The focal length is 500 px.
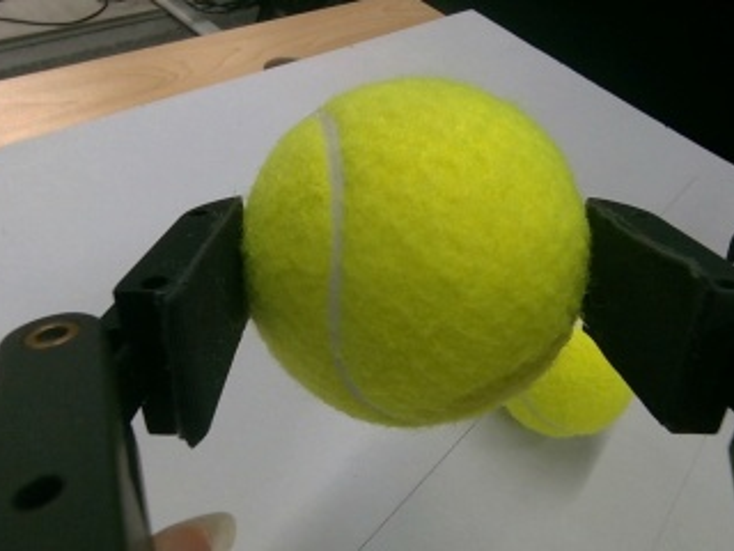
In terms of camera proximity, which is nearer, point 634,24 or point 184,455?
point 184,455

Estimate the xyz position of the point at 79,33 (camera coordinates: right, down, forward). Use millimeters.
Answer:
(-1006, -846, 1756)

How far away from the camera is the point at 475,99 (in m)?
0.090

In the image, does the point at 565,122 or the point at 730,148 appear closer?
the point at 565,122

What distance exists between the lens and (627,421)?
0.261 metres

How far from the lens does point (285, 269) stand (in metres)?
0.090

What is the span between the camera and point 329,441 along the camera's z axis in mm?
223

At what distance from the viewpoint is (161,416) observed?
3.22 inches

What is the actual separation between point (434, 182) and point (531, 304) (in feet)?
0.088

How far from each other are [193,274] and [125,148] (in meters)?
0.283

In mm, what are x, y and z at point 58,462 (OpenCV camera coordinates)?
(-33, 20, 53)

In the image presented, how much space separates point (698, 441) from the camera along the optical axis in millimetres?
261

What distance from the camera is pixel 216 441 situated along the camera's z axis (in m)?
0.214

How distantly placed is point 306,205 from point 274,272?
0.015 meters

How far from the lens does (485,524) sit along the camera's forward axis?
0.697 ft

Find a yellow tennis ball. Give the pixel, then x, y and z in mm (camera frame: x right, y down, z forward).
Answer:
[416,246], at (8, -5, 80)

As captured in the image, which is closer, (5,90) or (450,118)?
(450,118)

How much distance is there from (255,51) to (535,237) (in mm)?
462
